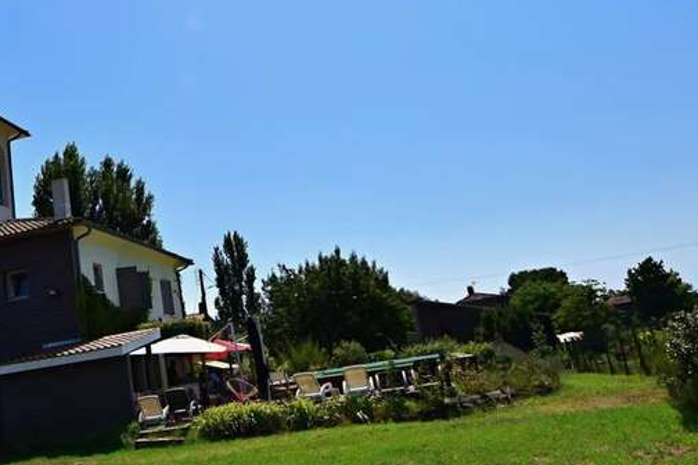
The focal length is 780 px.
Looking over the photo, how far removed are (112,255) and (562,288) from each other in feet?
120

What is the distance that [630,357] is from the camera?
30467 millimetres

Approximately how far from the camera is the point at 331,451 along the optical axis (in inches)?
510

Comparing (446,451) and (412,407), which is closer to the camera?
(446,451)

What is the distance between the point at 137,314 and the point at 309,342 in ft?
39.7

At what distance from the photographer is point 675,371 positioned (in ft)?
45.6

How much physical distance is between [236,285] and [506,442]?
143 feet

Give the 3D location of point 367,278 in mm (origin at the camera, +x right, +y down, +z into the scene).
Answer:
(583, 2116, 37365)

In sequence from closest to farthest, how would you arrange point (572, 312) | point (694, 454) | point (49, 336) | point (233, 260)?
point (694, 454) → point (49, 336) → point (572, 312) → point (233, 260)

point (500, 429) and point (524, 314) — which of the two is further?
point (524, 314)

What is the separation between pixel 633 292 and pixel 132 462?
4607 centimetres

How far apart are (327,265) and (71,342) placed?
61.2 ft

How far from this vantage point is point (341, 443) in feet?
45.6

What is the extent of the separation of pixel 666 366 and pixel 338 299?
928 inches

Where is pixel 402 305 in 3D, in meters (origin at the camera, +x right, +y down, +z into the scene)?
(2.16, 3.35, 38.17)

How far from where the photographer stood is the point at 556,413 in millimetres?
15661

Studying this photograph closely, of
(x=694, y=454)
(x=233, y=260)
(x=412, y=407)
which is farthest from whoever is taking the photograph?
(x=233, y=260)

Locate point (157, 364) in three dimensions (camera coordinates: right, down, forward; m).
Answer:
(-5.86, 4.02, 23.17)

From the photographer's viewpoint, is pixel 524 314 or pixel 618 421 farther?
pixel 524 314

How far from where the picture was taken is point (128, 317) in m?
22.4

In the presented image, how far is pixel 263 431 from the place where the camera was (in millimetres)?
16800

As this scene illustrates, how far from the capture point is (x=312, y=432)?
16.3m

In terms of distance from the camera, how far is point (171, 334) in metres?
22.0
